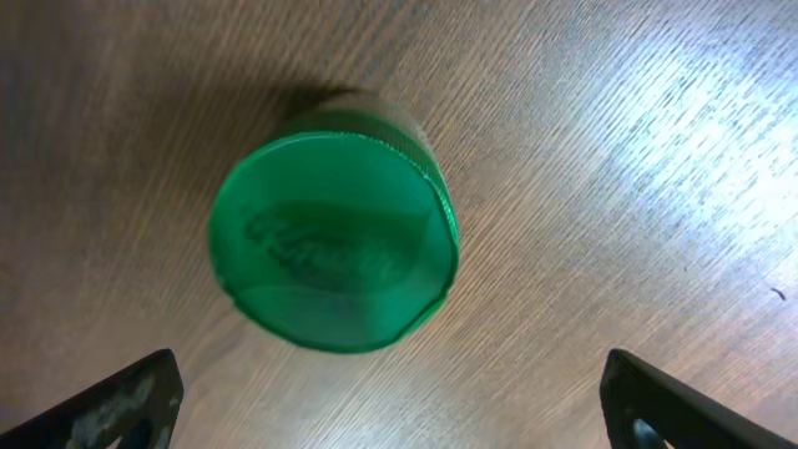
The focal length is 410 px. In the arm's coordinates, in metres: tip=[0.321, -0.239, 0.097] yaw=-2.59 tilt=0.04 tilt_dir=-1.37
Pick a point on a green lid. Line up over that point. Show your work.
Green lid: at (333, 226)
Where the gripper would land: (394, 317)
Error right in the image ≈ -0.015 m
Error up in the image ≈ 0.028 m
Image right, in the arm's axes = (cos(yaw), sin(yaw)) = (cos(-2.59), sin(-2.59)) = (-0.852, -0.524)
Image up, in the arm's axes = (-sin(yaw), cos(yaw)) = (0.524, -0.852)
Move = error right × image right + error up × image up = -0.015 × (-0.852, -0.524) + 0.028 × (0.524, -0.852) = (0.027, -0.016) m
Goal = tip + move = (0.321, -0.239) + (0.027, -0.016) = (0.348, -0.255) m
Length of the move = √(0.027² + (-0.016)²) = 0.031 m
Already lined up (within 0.02 m)? 0.031 ≥ 0.02, so no
